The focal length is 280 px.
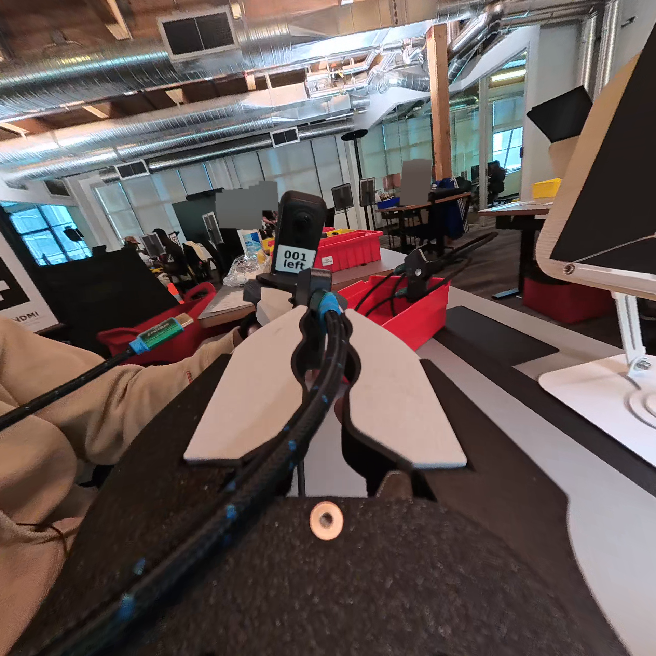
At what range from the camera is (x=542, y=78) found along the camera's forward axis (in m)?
3.74

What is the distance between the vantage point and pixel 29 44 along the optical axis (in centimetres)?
291.5

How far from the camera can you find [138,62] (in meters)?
2.70

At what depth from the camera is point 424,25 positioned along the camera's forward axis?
3119 millimetres

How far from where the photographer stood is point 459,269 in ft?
1.72

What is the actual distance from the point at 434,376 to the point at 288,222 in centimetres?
22.6

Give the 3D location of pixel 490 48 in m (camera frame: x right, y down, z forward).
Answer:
(2.514, -4.318, 4.250)

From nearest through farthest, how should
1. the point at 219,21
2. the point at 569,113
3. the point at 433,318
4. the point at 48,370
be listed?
the point at 48,370 < the point at 433,318 < the point at 569,113 < the point at 219,21

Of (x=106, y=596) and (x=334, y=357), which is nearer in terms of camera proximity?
(x=106, y=596)

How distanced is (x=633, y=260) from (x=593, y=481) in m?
0.21

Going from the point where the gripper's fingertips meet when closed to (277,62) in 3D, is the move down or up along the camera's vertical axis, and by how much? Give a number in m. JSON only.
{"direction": "up", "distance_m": 2.976}

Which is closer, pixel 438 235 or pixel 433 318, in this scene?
pixel 433 318

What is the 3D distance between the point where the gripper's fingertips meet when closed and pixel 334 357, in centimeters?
5.2

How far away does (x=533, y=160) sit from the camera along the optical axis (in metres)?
4.09

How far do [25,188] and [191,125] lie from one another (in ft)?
10.70

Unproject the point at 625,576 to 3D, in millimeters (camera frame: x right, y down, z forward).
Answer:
(213, 178, 197)

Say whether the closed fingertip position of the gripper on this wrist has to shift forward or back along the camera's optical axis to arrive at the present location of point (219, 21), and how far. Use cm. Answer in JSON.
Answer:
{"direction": "forward", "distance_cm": 246.5}

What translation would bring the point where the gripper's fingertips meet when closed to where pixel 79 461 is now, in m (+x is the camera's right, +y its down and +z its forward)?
(-0.345, 0.193, 0.239)

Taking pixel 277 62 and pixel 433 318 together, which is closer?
pixel 433 318

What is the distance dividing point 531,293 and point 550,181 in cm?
77.5

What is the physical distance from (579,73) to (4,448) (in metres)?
6.12

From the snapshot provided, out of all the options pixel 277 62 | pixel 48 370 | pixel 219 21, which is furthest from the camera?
pixel 277 62

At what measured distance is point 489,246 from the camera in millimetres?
3929

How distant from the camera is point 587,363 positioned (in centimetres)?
39.4

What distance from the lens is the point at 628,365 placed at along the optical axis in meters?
0.35

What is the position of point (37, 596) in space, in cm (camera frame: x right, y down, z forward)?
(-27.2, 25.2, 25.8)

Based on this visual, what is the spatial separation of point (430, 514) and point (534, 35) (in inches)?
230.96
